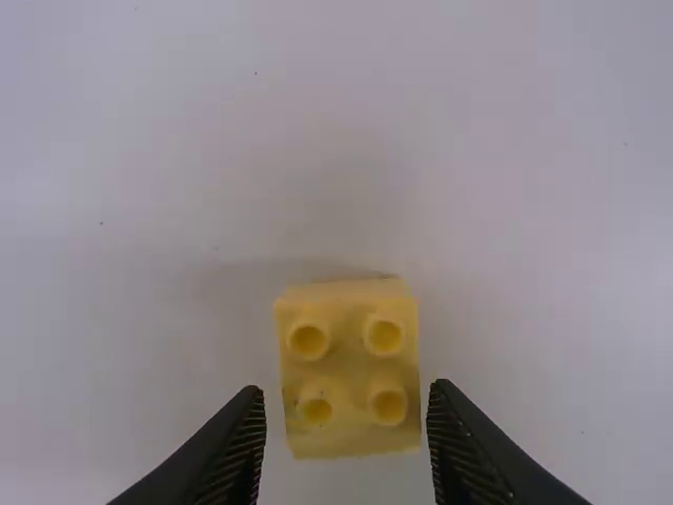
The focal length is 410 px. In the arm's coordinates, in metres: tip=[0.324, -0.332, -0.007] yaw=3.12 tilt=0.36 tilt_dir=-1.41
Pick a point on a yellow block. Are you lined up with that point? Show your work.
Yellow block: at (349, 368)
Spot straight below the gripper: (347, 405)
Gap right in the picture ≈ 0.001 m
Gap up in the picture ≈ 0.011 m
Picture right, in the arm's axes = (cos(yaw), sin(yaw)) = (cos(3.12), sin(3.12)) = (-1.000, 0.022)
Picture up, in the arm's axes = (-sin(yaw), cos(yaw)) = (-0.022, -1.000)
Move = gap right × picture right + gap up × picture up = 0.001 × (-1.000, 0.022) + 0.011 × (-0.022, -1.000) = (-0.001, -0.011) m
New position = tip + move = (0.324, -0.332) + (-0.001, -0.011) = (0.323, -0.343) m
Length of the move = √((-0.001)² + (-0.011)²) = 0.011 m
Lined up (within 0.02 m)? 0.011 < 0.02, so yes
